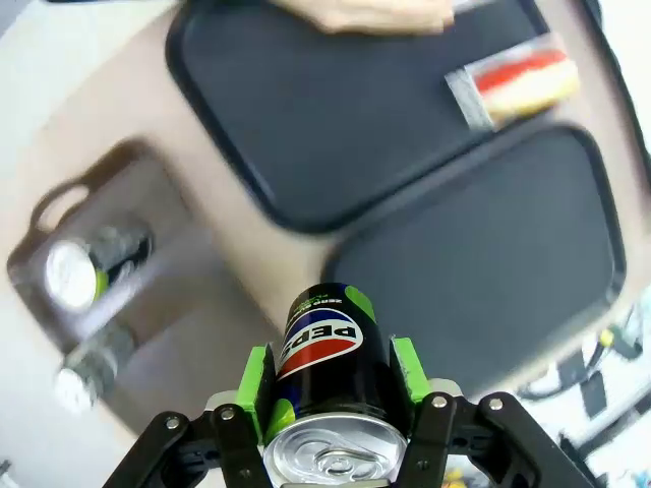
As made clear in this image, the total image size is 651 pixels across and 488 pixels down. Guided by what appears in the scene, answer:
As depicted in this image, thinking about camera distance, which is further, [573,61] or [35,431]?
[35,431]

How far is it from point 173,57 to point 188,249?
0.614 ft

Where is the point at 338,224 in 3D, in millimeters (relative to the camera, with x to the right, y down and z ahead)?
(12, -23, 343)

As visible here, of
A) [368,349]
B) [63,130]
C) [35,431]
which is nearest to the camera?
[368,349]

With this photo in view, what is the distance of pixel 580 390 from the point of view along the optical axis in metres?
0.61

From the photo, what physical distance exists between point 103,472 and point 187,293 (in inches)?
18.28

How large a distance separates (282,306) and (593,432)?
875 millimetres

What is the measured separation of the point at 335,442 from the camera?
114mm

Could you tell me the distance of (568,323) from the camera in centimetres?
38.6

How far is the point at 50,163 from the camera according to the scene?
1.051ft

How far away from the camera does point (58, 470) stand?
20.17 inches

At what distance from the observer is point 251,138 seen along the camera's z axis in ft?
1.04

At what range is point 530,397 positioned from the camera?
60.1 cm

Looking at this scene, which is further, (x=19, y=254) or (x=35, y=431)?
(x=35, y=431)

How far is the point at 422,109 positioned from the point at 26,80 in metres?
0.43

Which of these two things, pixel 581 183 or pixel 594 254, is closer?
pixel 581 183

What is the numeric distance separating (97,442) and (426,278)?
1.861 ft

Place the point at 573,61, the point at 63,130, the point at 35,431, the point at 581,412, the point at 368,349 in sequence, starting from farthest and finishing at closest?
the point at 581,412 > the point at 35,431 > the point at 63,130 > the point at 573,61 > the point at 368,349

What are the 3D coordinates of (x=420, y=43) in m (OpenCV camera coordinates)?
(0.085, -0.184, 0.288)

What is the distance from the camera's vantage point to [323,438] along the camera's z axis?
0.11 metres

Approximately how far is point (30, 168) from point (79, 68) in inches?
5.19

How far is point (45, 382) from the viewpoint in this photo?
1.383 ft

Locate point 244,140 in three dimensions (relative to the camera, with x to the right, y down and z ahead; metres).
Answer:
(-0.073, -0.097, 0.317)
